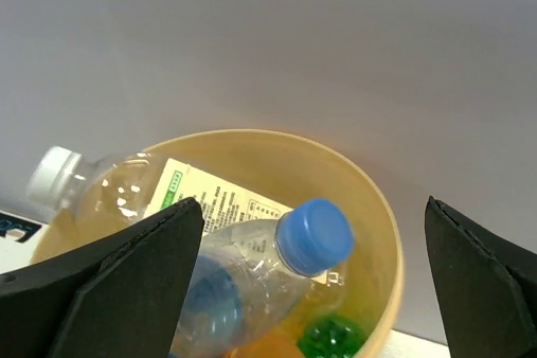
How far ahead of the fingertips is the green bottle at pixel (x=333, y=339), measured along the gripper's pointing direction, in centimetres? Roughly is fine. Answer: 1 cm
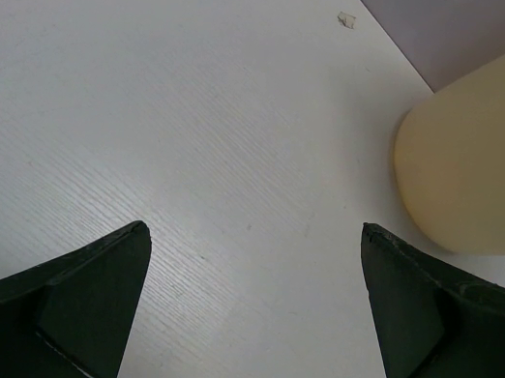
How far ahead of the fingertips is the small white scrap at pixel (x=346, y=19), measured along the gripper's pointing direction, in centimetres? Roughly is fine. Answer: 39 cm
